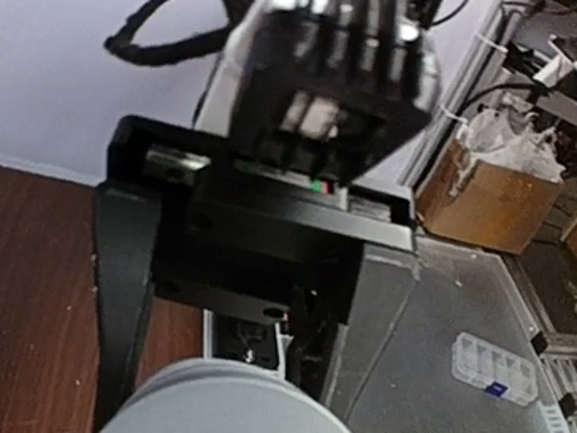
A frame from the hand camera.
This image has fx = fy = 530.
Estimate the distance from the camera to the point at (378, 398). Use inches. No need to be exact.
22 inches
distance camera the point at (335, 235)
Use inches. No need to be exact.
6 inches
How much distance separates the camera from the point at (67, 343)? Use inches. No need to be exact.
19 inches
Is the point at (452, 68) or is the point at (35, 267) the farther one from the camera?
The point at (452, 68)
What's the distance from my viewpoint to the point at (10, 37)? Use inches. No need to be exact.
23 inches
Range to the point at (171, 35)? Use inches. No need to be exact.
24 inches
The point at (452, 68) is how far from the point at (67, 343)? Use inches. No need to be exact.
23 inches
